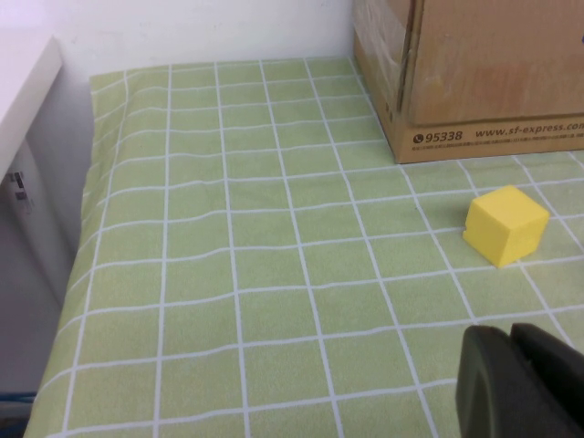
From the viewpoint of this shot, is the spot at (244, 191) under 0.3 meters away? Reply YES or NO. NO
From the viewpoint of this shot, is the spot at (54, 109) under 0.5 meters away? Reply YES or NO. NO
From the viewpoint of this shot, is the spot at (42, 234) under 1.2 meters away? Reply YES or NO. YES
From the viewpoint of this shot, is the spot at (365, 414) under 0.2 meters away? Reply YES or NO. NO
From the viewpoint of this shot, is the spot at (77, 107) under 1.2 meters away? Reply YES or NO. YES
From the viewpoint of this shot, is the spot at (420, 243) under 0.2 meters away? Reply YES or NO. NO
